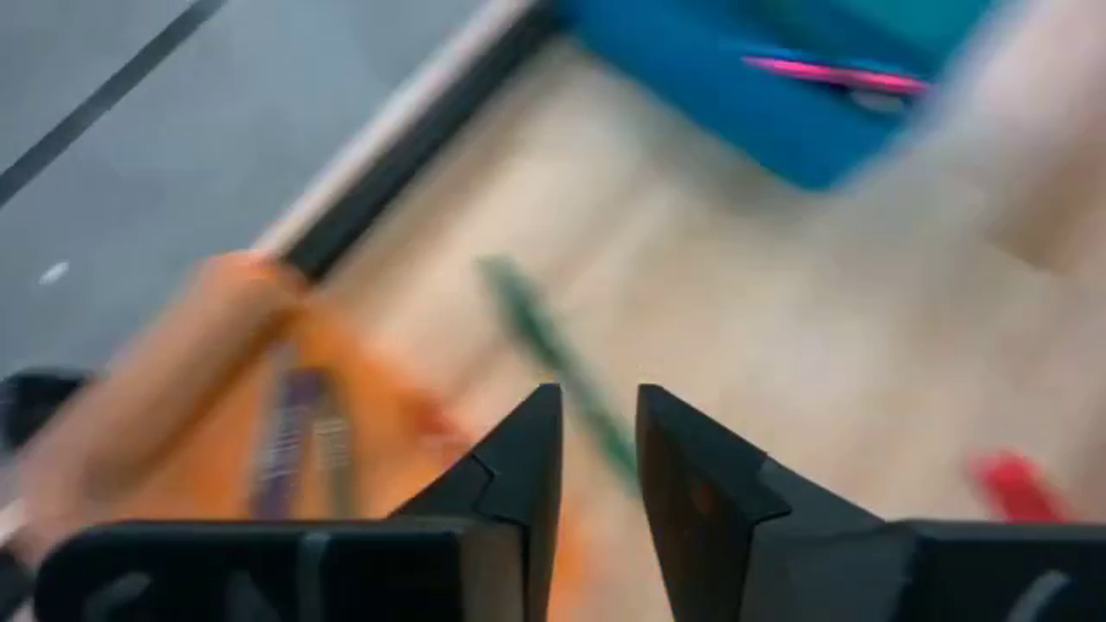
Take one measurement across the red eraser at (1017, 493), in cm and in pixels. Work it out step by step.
Real size ≈ 2.5 cm
Edge pixels: (996, 510), (1041, 476)
Size in pixels = √((1041 - 996)² + (510 - 476)²) = 56 px
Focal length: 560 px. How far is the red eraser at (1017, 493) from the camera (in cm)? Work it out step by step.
Distance = focal length · real size / size in pixels = 560 · 2.5 / 56 = 25.0 cm
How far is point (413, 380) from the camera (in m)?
0.268
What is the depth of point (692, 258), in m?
0.276
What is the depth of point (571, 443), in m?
0.256
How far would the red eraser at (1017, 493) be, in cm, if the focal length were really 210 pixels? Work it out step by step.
Distance = focal length · real size / size in pixels = 210 · 2.5 / 56 = 9.4 cm
